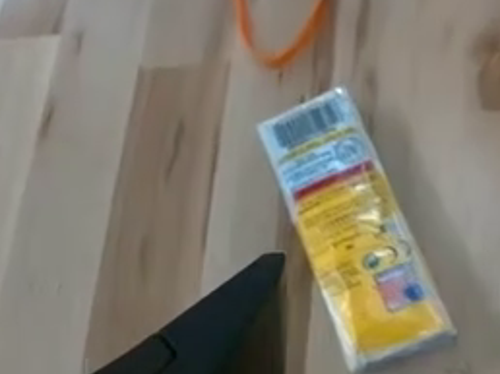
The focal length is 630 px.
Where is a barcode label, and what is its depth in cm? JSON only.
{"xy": [318, 119], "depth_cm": 23.0}
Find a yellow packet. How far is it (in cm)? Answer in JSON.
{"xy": [375, 278], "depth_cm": 20.8}
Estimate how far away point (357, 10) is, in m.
0.258
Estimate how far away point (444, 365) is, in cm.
20.7
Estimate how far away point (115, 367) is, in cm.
6.9
